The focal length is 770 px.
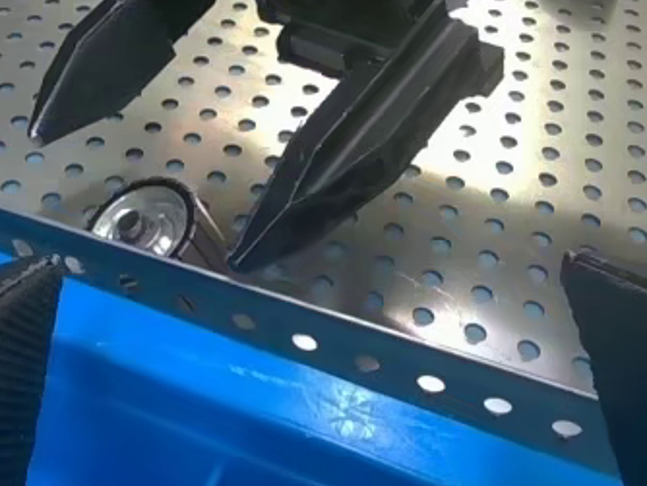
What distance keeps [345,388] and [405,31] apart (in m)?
0.107

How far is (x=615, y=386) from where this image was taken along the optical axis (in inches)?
3.70

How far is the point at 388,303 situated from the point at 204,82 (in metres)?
0.120

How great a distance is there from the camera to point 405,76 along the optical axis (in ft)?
0.578

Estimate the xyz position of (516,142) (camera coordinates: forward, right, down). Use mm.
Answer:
(293, 71, -38)

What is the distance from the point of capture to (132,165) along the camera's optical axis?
25.1 cm

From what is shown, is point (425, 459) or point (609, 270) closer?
point (609, 270)

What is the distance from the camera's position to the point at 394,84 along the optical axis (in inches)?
6.92

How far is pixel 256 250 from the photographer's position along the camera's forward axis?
0.551 feet

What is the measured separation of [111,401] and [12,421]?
0.055 meters

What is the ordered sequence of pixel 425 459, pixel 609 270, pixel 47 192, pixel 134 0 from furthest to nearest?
pixel 47 192 > pixel 134 0 > pixel 425 459 > pixel 609 270

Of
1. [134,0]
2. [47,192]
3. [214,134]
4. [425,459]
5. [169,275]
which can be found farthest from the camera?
[214,134]

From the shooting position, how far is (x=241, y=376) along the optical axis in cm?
13.0

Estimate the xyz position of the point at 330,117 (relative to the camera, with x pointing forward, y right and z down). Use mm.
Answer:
(174, 1, -29)

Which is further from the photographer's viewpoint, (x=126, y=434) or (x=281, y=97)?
(x=281, y=97)

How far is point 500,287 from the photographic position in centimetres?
23.8

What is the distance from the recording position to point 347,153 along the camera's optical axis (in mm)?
168

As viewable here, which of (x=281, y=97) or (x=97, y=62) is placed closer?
(x=97, y=62)

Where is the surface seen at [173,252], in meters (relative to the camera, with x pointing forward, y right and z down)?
(0.189, -0.038, 0.003)

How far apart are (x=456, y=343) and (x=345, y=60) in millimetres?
85

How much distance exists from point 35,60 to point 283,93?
0.098 meters

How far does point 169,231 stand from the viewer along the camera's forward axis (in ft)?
0.638

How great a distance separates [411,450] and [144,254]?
0.076 m
